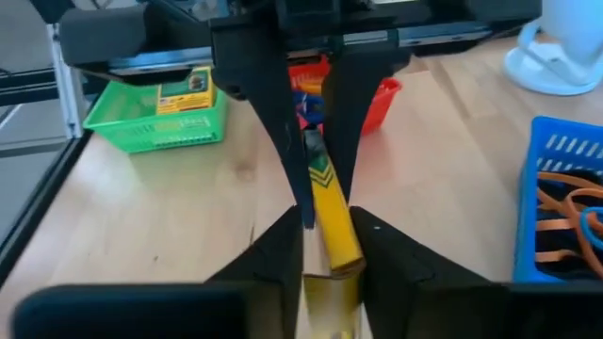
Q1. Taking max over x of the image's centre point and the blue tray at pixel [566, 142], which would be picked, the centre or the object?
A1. the object

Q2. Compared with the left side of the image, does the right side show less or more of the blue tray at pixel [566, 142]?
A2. more

